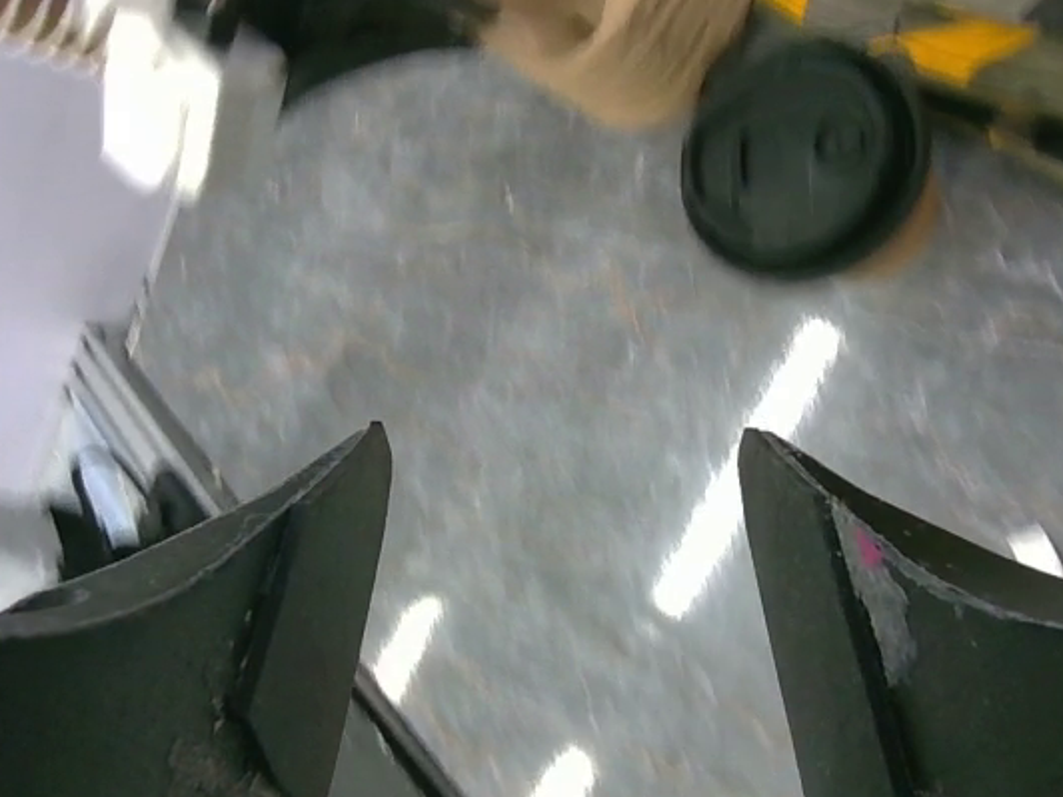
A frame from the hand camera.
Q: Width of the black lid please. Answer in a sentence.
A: I'd say 8.3cm.
